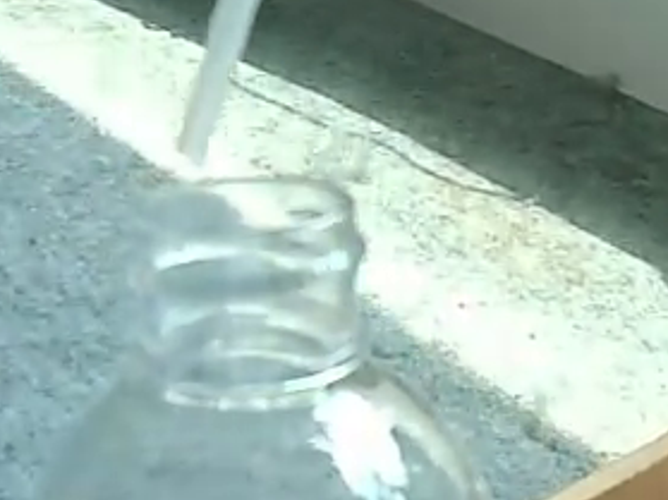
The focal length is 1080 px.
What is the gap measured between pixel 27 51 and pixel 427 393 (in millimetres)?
245

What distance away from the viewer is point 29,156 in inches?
15.52

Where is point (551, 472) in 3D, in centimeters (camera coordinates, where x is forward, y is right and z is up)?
(29.6, 6.1, -6.2)

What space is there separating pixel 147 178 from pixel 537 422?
0.17m

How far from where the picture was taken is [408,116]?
0.46 meters

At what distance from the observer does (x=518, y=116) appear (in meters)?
0.47

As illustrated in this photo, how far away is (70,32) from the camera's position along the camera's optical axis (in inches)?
18.84

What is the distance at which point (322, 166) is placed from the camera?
41.4 centimetres

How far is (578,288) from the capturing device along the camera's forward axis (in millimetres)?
370

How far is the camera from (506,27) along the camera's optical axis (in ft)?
1.73

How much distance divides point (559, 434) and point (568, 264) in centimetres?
8.8

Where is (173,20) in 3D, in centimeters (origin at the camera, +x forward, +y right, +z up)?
(50.0, -7.2, 10.3)

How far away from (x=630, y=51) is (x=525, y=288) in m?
0.17

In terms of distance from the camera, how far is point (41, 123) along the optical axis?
41.4 centimetres

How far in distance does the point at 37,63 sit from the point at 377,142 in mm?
144

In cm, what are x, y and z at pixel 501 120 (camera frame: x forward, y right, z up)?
(46.2, 7.0, 5.4)

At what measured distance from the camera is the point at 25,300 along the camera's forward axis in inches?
12.91
